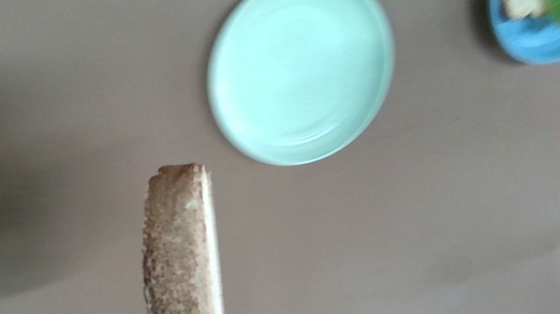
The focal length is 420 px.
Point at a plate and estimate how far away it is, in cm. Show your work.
Pixel: (300, 66)
Edge pixels: (208, 68), (392, 68)
Size in the image = 392 - 208 = 184 px
Physical size ≈ 20.5 cm
Depth = focal length * physical size / size in the image = 420 * 20.5 / 184 = 46.8 cm
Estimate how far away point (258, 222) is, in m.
0.544
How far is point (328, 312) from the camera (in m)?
0.653
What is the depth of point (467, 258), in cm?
65.7
